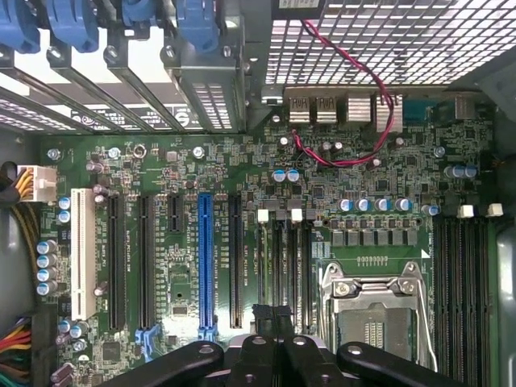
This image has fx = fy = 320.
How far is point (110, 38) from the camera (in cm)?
11.3
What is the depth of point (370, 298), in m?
0.22
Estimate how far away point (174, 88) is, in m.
0.14
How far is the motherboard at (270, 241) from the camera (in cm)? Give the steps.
True size ≈ 31.1 cm
Edge pixels: (46, 244), (491, 239)
Size in pixels = √((491 - 46)² + (244 - 239)²) = 445 px
Distance = focal length · true size / size in pixels = 320 · 31.1 / 445 = 22.4 cm
